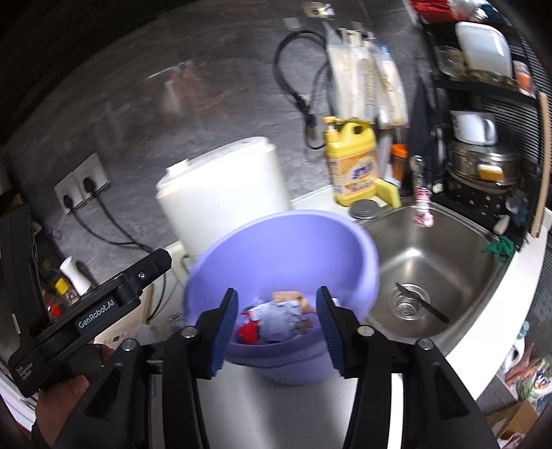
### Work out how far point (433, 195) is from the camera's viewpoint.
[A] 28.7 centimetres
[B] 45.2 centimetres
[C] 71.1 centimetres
B

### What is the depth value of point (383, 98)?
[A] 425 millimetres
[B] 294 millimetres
A

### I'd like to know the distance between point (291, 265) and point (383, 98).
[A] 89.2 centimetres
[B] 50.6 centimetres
B

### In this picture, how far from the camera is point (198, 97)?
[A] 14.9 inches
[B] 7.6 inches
A

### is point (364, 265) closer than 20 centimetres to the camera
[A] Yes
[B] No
A

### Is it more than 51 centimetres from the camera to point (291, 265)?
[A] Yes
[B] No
B

